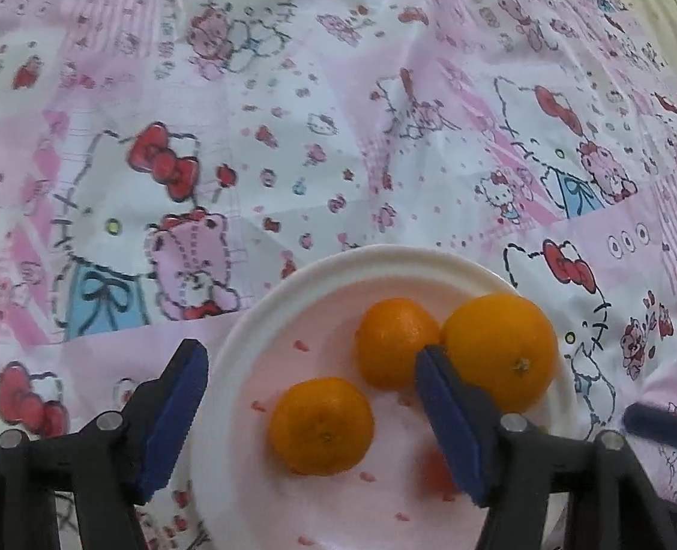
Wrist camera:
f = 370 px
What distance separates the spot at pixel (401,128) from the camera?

around 227mm

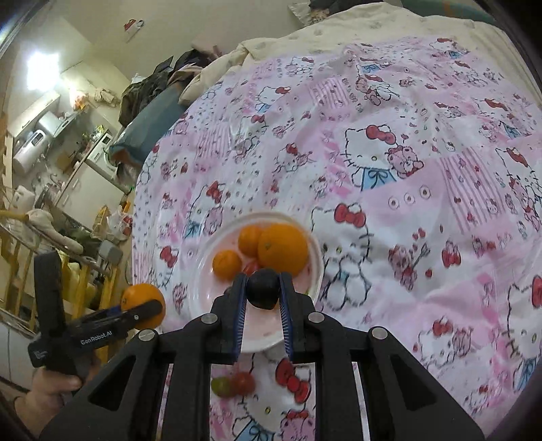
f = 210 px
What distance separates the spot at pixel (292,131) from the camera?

around 372mm

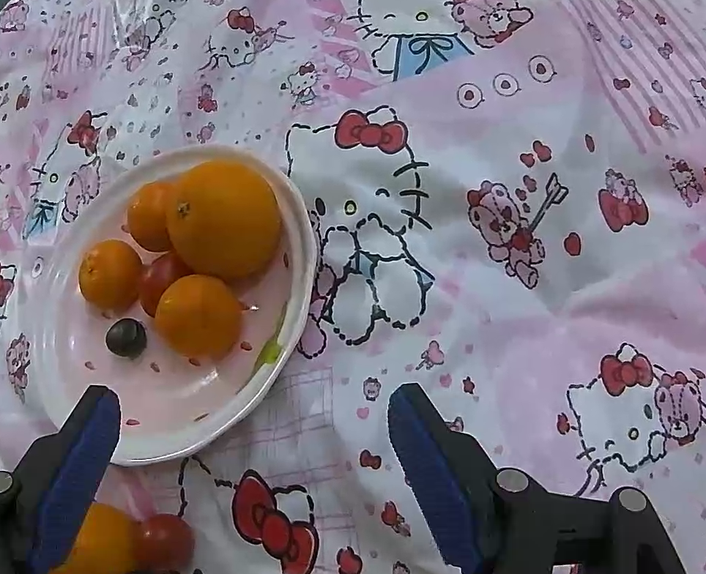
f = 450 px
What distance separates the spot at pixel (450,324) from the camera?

around 195mm

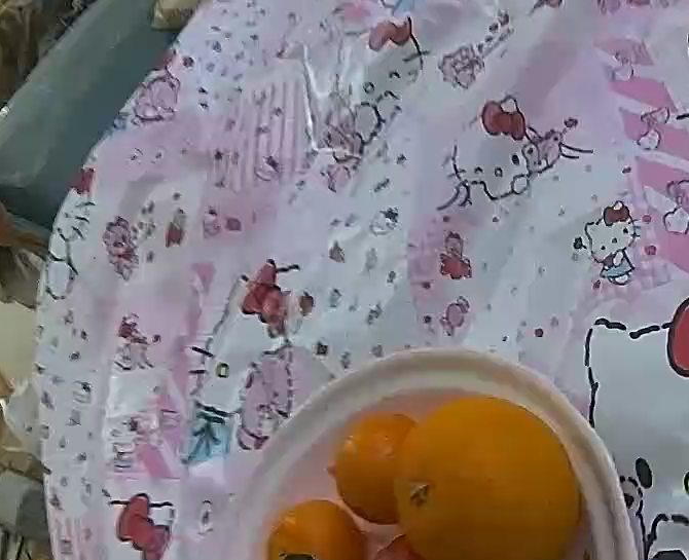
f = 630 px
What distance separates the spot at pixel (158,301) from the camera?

around 476mm

